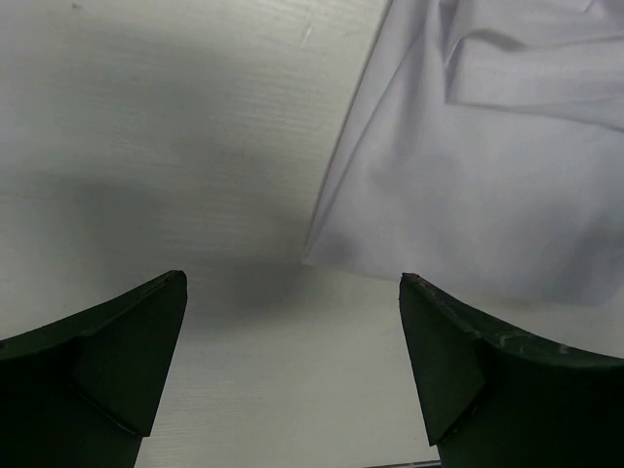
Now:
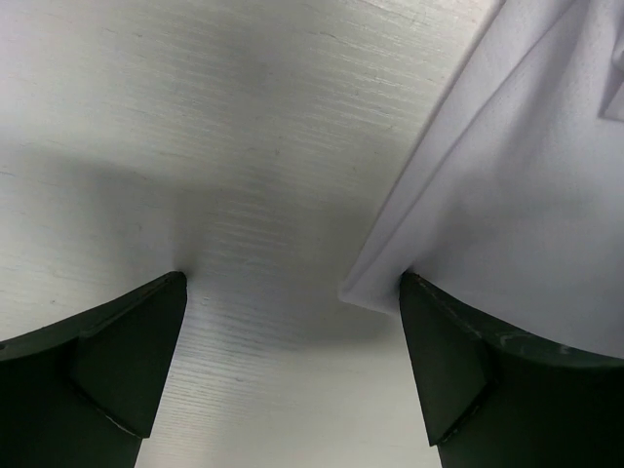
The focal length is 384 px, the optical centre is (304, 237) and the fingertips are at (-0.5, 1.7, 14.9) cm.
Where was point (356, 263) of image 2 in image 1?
[310, 231]
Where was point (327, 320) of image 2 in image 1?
[293, 283]
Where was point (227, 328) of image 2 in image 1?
[205, 306]
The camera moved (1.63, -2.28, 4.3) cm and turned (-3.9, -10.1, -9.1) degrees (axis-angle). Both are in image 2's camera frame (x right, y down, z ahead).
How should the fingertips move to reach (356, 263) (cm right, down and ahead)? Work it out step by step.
In image 1: (310, 231)
Lens distortion: small
Without the rotation = (310, 231) rotated by (3.9, 10.1, 9.1) degrees = (381, 211)
Shift in y = 211 - 263 = -52 px
Pixels from centre = 211 - 237 = -26 px
Depth = (focal length * move down - pixels from centre * move ahead) / shift = (384 * (-2.28) - (-26) * 4.3) / (-52) = (-875.52 - (-111.8)) / (-52) = -763.72 / (-52) = 14.7 cm
Right of the camera = (x - centre x) * depth / focal length = (356 - 304) * 14.7 / 384 = 2.0 cm
Down from the camera = (y - centre y) * depth / focal length = (263 - 237) * 14.7 / 384 = 1.0 cm
From the fingertips = (right, down, depth) - fingertips = (2.0, 1.0, 14.7) - (-0.5, 1.7, 14.9) = (2.5, -0.7, -0.2) cm
Between the fingers? maybe
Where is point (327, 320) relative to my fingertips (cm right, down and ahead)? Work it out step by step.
In image 1: (293, 283)
Lens distortion: small
Without the rotation = (293, 283) rotated by (3.9, 10.1, 9.1) degrees = (356, 260)
Shift in y = 260 - 320 = -60 px
Pixels from centre = 260 - 237 = 23 px
Depth = (focal length * move down - pixels from centre * move ahead) / shift = (384 * (-2.28) - 23 * 4.3) / (-60) = (-875.52 - 98.9) / (-60) = -974.42 / (-60) = 16.2 cm
Right of the camera = (x - centre x) * depth / focal length = (327 - 304) * 16.2 / 384 = 1.0 cm
Down from the camera = (y - centre y) * depth / focal length = (320 - 237) * 16.2 / 384 = 3.5 cm
From the fingertips = (right, down, depth) - fingertips = (1.0, 3.5, 16.2) - (-0.5, 1.7, 14.9) = (1.5, 1.8, 1.3) cm
Between the fingers? no
